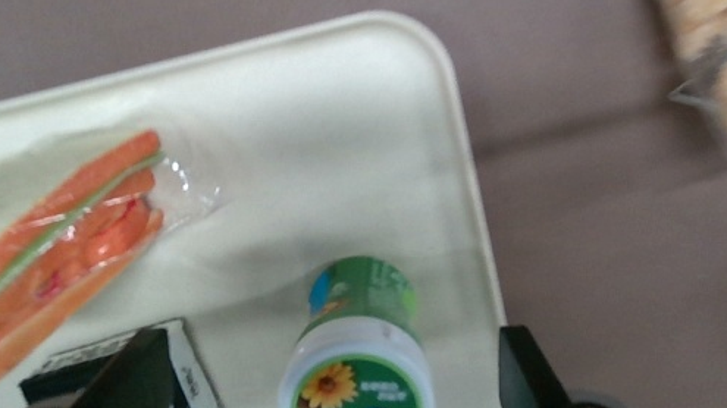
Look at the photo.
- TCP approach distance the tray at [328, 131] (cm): 11.2
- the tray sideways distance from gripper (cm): 1.2 left
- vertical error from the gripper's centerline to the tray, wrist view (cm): 4.3 up
